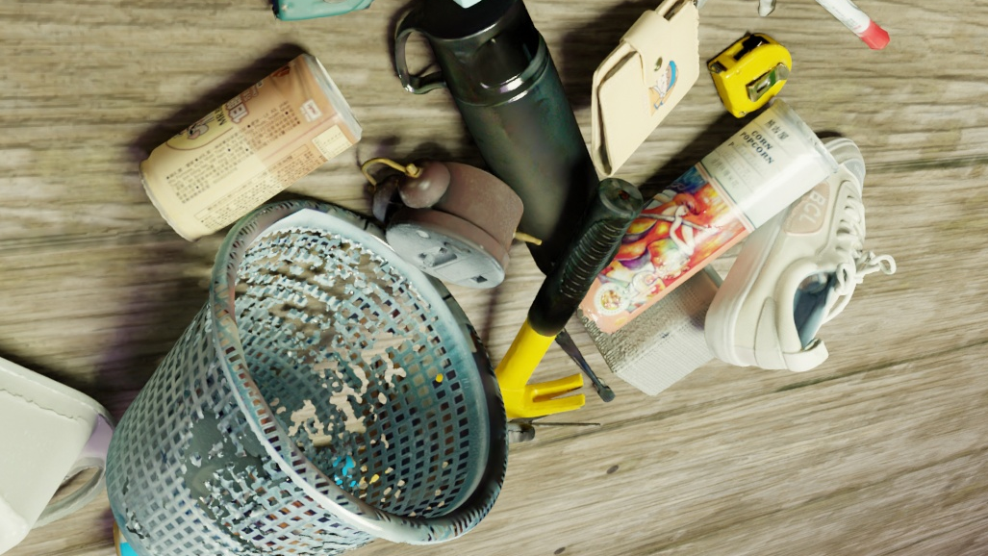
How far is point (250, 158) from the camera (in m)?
0.471
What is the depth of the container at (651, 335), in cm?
76.4
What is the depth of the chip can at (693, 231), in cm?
69.0
